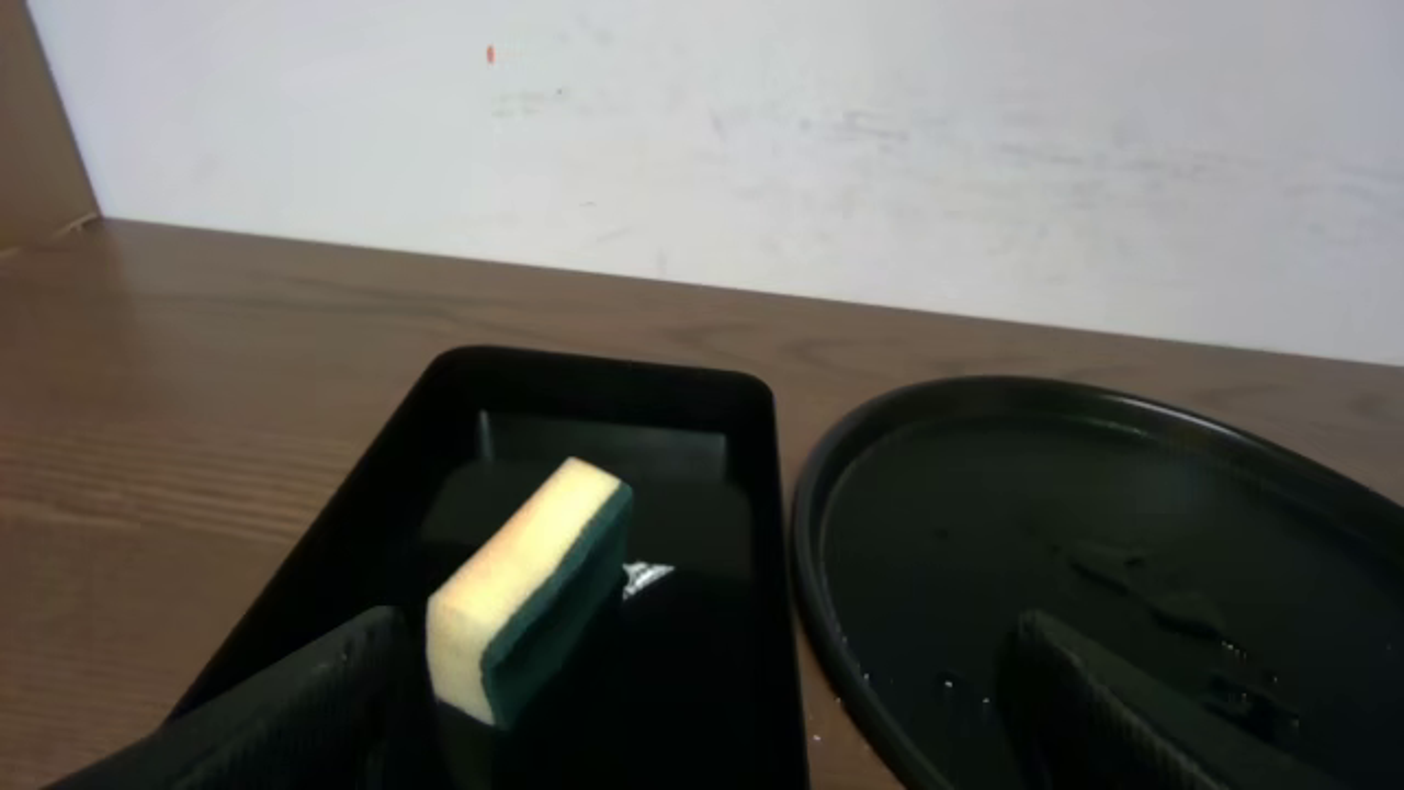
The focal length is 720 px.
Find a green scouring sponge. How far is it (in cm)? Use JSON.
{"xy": [514, 606], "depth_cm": 23.8}
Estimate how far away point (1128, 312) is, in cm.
61.0
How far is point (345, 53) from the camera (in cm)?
54.0
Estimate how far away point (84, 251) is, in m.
0.57
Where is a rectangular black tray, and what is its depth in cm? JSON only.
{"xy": [510, 409], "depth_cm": 42.1}
